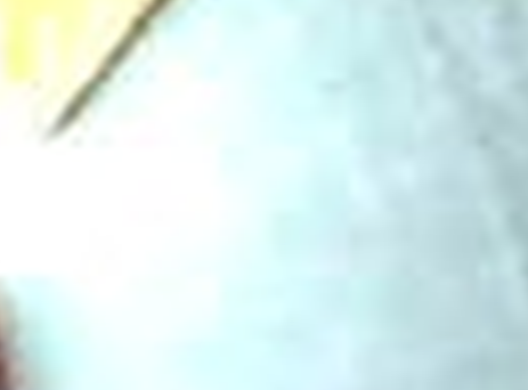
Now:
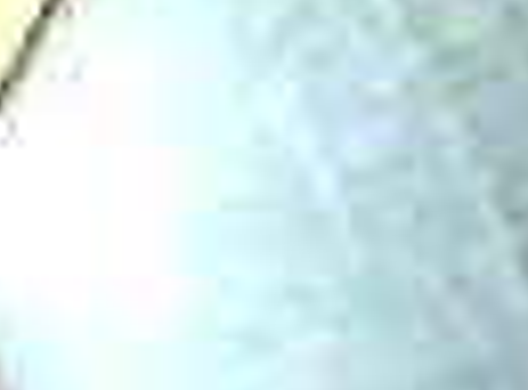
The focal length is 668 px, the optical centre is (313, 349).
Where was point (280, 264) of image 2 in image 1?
[324, 271]
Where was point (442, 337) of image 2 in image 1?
[456, 336]
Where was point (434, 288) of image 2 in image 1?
[453, 296]
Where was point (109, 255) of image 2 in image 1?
[165, 257]
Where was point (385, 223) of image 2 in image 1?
[417, 241]
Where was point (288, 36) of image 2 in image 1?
[346, 82]
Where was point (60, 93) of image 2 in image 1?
[133, 108]
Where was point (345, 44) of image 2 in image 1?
[394, 92]
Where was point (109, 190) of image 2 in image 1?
[172, 199]
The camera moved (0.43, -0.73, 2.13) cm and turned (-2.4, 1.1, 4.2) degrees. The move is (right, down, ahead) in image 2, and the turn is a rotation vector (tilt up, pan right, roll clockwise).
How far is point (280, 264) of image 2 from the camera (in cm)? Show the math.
Match in image 1: (324, 271)
Lens distortion: small
Without the rotation = (324, 271) rotated by (2.4, -1.1, -4.2) degrees = (304, 242)
Disparity in x = 304 - 280 = 24 px
Pixels from centre = 304 - 313 = -9 px
Depth = (focal length · move right - pixels from centre · move ahead) / disparity = (668 · 0.43 - (-9) · 2.13) / 24 = (287.24 - (-19.17)) / 24 = 306.41 / 24 = 12.8 cm
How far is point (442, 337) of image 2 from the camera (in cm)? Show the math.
Match in image 1: (456, 336)
Lens distortion: small
Without the rotation = (456, 336) rotated by (2.4, -1.1, -4.2) degrees = (441, 298)
Disparity in y = 298 - 337 = -39 px
Pixels from centre = 298 - 349 = -51 px
Depth = (focal length · move down - pixels from centre · move ahead) / disparity = (668 · (-0.73) - (-51) · 2.13) / (-39) = (-487.64 - (-108.63)) / (-39) = -379.01 / (-39) = 9.7 cm
